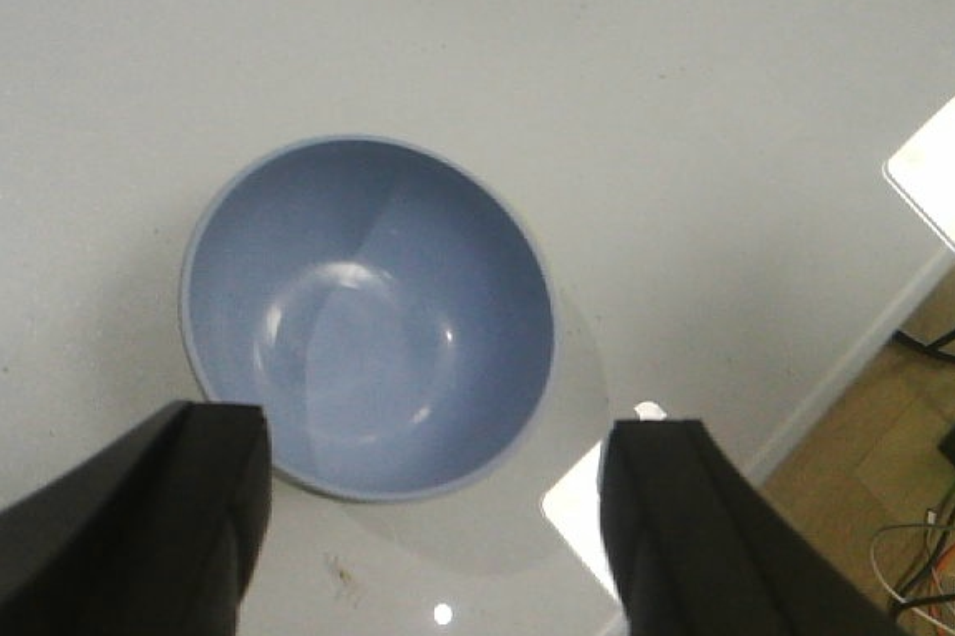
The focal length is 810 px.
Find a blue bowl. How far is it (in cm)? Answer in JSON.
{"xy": [368, 297], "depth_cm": 34.1}
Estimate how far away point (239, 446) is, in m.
0.103
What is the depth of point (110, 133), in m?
0.357
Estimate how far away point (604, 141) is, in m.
0.397
